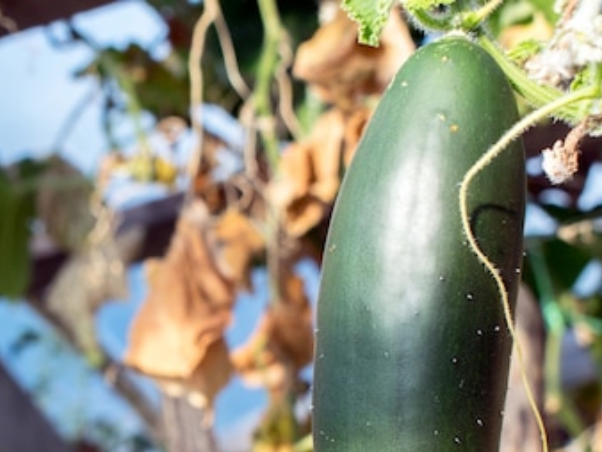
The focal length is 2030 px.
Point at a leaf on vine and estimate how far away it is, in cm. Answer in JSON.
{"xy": [184, 315], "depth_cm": 113.9}
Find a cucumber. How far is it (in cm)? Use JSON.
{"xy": [419, 369], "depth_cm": 72.4}
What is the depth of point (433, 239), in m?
0.72
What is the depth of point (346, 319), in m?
0.73
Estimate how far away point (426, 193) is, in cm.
72.7
